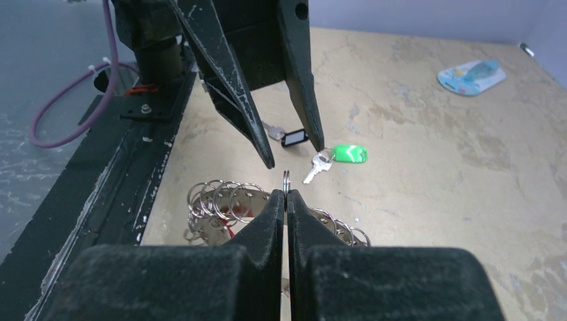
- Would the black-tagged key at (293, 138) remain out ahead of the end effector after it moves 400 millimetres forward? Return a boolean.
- False
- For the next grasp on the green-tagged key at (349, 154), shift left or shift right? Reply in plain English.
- Right.
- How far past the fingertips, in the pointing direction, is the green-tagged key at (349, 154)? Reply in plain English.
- Looks like 169 millimetres.
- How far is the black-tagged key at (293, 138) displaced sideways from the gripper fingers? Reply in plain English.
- I'd say 7 millimetres to the right.
